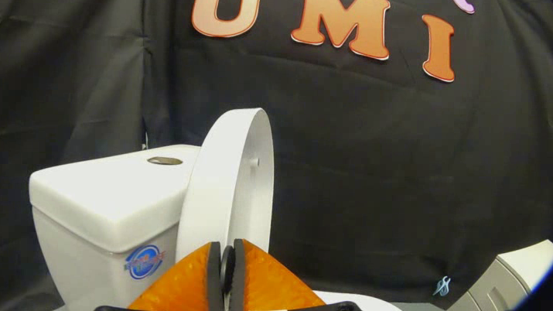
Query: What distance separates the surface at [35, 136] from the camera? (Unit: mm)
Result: Roughly 535 millimeters.
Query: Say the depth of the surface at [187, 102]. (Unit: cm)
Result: 98.2 centimeters.
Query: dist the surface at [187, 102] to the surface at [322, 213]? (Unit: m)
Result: It comes to 0.762 meters.
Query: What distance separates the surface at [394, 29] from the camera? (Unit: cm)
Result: Approximately 82.0 centimeters.
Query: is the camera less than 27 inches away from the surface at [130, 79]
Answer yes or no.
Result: no
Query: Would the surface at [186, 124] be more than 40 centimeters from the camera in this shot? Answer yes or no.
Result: yes
